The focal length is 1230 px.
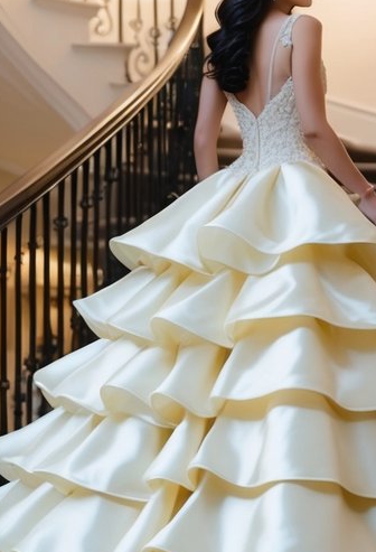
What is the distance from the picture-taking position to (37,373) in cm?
307

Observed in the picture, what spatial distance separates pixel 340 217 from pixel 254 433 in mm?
616

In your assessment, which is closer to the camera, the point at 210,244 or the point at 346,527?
the point at 346,527

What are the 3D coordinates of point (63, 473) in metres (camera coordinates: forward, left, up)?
(2.70, 0.28, -0.43)

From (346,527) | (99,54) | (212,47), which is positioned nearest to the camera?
(346,527)

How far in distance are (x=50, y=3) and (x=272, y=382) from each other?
411cm

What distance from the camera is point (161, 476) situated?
255 cm

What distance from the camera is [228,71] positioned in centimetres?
339

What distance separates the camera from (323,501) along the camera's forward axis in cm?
244

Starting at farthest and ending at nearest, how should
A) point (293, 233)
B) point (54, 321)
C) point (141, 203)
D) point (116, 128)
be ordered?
1. point (54, 321)
2. point (141, 203)
3. point (116, 128)
4. point (293, 233)

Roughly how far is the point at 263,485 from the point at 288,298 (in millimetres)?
472

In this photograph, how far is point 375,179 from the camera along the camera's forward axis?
259 inches

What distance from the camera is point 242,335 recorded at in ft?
9.17

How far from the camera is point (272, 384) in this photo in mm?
2617

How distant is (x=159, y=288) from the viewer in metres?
3.07

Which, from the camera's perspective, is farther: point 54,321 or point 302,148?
point 54,321

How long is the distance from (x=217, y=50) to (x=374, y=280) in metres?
0.84

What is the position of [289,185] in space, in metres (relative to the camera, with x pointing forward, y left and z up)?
(3.11, -0.26, 0.23)

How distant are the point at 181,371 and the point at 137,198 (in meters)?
2.34

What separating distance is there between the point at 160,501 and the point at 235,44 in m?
1.38

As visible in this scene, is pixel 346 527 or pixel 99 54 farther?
pixel 99 54

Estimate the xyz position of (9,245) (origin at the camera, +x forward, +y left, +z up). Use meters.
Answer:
(8.60, 1.24, 0.21)

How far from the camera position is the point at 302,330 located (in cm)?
271
